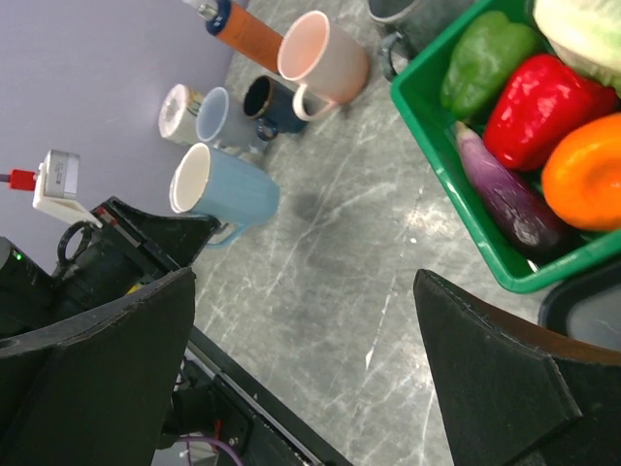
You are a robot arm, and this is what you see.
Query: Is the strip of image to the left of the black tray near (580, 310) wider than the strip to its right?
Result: yes
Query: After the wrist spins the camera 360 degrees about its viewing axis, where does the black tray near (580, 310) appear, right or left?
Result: right
